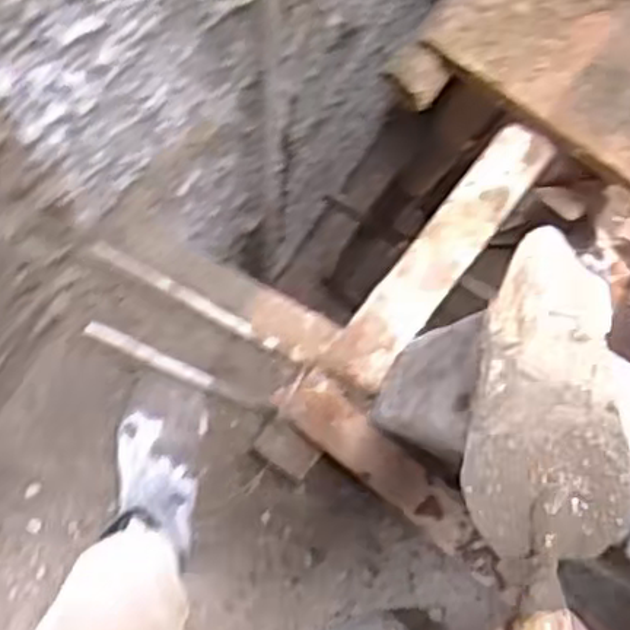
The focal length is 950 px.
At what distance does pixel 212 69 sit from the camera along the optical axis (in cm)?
112.0

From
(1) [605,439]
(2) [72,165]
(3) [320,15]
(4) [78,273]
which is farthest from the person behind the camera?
(3) [320,15]

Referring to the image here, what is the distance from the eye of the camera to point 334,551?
1.214 metres

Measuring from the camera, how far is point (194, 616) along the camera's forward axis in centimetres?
121.6

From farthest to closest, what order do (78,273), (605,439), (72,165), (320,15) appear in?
(320,15) → (78,273) → (72,165) → (605,439)

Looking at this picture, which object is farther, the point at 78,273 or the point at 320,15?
the point at 320,15

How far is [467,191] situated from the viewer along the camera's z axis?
1171 millimetres

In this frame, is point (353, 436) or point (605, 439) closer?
point (605, 439)

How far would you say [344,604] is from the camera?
3.955 ft

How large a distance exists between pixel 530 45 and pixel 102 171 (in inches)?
19.74

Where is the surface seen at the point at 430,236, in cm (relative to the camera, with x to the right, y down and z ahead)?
(14.2, -9.5, 115.9)

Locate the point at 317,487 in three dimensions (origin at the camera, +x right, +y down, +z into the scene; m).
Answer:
(0.004, 0.222, 1.221)

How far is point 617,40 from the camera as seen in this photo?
1093 millimetres

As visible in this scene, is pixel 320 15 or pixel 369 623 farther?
pixel 320 15

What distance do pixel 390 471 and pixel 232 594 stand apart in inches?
11.88

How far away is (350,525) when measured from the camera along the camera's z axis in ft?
3.996

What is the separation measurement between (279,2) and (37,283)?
1.366ft

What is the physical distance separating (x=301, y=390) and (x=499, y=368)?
55.3 cm

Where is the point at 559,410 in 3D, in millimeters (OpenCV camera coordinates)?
(135, 53, 517)

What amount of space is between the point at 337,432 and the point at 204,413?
0.187 m

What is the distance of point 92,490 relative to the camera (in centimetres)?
122.2

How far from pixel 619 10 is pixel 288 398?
59.4 cm

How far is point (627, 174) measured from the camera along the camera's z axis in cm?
108.6
